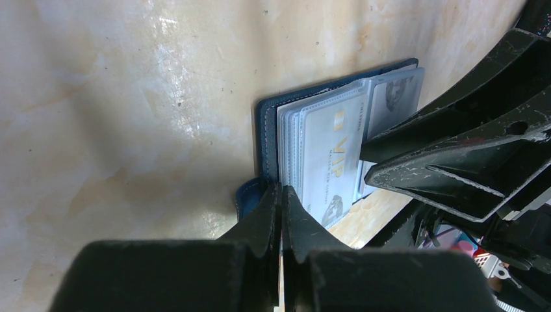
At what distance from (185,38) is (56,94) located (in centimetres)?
4.2

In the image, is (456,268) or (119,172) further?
(119,172)

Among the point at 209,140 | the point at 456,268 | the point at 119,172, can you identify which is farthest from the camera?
the point at 209,140

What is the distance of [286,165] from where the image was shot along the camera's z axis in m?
0.14

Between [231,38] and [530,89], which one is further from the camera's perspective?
[530,89]

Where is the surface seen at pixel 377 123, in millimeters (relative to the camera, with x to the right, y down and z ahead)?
(67, -22, 191)

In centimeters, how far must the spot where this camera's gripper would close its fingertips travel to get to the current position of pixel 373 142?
7.8

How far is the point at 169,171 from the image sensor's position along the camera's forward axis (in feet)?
0.36

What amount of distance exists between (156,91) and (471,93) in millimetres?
177

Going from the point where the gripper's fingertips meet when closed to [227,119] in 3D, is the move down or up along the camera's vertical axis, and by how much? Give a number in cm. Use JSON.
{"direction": "up", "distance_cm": 3.5}

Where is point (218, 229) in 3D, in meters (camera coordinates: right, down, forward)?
(-0.031, 0.036, 0.140)

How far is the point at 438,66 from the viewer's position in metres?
0.26

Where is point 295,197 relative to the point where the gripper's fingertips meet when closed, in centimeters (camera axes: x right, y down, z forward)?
(0.7, -0.2, -2.8)

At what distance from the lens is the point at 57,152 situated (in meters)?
0.08

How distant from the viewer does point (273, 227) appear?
0.09m

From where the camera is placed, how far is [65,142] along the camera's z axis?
8.3 centimetres

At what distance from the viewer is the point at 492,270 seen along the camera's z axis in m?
1.18

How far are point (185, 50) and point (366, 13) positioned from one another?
111mm

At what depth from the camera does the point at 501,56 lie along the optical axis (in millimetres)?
168

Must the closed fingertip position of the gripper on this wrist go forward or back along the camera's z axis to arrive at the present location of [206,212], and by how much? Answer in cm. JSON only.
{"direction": "back", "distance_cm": 1.9}

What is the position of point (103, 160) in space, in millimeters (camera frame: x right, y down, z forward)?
(-58, 1, 92)

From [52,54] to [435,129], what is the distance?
19.4 centimetres

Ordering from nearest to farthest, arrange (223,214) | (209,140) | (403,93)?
(209,140)
(223,214)
(403,93)

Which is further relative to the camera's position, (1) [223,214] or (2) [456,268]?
(1) [223,214]

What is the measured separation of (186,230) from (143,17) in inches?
3.39

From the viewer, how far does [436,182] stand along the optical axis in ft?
0.58

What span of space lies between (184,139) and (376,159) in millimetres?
133
